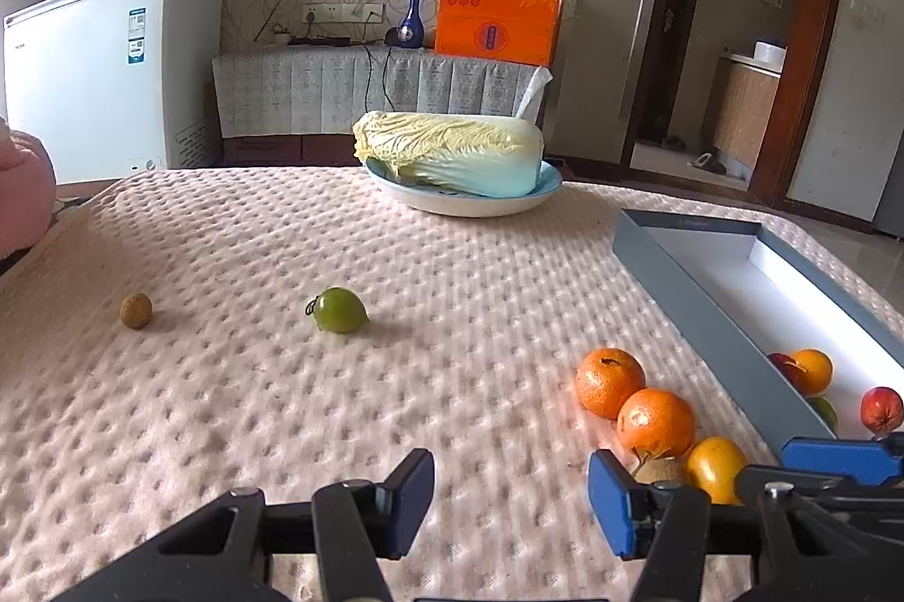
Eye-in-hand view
Q: depth check: the yellow fruit at pixel (714, 468) vs the brown longan-like fruit at pixel (137, 312), which is farther
Use a full sentence.
A: Given the yellow fruit at pixel (714, 468) and the brown longan-like fruit at pixel (137, 312), the farther one from the lens is the brown longan-like fruit.
Q: Please tell me whether the pink bumpy tablecloth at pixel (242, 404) or the grey box is farther from the camera. Use a full sentence.
A: Of the pink bumpy tablecloth and the grey box, the one with the larger depth is the grey box.
Q: What's the distance from my viewpoint to the green fruit at pixel (338, 309)? Use a full sentence.
A: From the viewpoint of this photo, the green fruit at pixel (338, 309) is 29 centimeters away.
Q: the green fruit at pixel (338, 309) how wide
Use a full sentence.
A: Edge to edge, the green fruit at pixel (338, 309) spans 3 centimeters.
